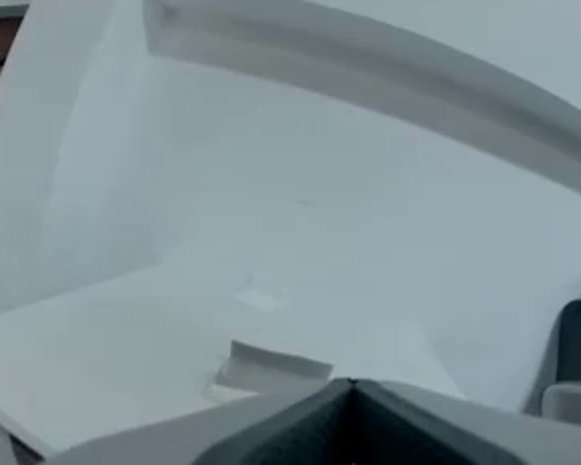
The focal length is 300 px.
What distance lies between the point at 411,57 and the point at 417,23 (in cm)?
11.4

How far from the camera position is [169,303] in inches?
25.24

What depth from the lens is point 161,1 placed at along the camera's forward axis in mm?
746

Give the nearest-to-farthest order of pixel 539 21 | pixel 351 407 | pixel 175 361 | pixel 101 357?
pixel 351 407, pixel 101 357, pixel 175 361, pixel 539 21

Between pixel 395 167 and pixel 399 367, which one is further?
pixel 395 167

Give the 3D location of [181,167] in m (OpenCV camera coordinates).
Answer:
(-0.302, -0.176, 0.826)

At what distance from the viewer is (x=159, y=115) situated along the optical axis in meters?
0.827

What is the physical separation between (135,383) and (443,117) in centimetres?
87.9

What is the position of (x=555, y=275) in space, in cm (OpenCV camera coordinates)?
(80.4, 13.8, 69.7)

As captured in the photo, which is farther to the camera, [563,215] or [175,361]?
[563,215]

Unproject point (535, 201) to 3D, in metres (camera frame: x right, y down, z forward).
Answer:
(0.706, -0.094, 0.693)

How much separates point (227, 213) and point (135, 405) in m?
0.545

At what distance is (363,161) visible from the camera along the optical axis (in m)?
0.758

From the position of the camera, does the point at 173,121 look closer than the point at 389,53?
No

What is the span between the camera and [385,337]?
0.754 m

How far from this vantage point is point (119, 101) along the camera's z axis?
79.2cm

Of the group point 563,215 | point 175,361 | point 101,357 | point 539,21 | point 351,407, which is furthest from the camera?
point 563,215

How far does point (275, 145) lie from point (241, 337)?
482mm

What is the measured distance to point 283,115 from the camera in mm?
779

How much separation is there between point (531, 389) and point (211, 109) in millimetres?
1328

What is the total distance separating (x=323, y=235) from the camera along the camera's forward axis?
78.5cm

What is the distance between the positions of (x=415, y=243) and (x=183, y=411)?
649 millimetres

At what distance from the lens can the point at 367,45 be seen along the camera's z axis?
696 mm
